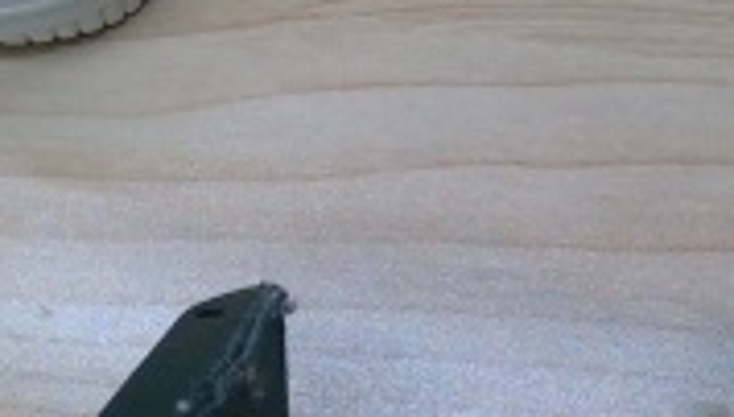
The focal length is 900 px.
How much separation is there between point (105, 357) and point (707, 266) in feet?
0.262

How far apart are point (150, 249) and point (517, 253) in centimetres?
5.0

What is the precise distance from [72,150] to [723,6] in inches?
4.09

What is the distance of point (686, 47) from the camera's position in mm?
141

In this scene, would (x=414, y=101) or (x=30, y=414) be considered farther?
(x=414, y=101)

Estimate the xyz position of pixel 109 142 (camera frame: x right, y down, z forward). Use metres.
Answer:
(-0.037, -0.009, 0.137)

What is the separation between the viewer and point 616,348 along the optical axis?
0.111m

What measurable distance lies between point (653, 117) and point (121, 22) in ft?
0.279

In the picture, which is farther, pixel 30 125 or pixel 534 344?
pixel 30 125

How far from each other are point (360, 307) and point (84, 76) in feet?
0.198

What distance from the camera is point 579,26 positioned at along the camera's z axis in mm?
145

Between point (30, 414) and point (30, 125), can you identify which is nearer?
point (30, 414)

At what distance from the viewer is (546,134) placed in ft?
0.434

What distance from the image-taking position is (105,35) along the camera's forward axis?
15.0 centimetres

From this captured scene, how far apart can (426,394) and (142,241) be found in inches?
1.78

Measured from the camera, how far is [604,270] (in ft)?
0.387

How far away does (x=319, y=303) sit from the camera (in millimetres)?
118

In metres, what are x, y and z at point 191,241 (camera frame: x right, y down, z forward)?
(-0.024, 0.005, 0.125)

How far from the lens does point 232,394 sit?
76 mm

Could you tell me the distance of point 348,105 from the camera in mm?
138

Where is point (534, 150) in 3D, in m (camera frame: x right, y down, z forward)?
(0.024, -0.008, 0.131)
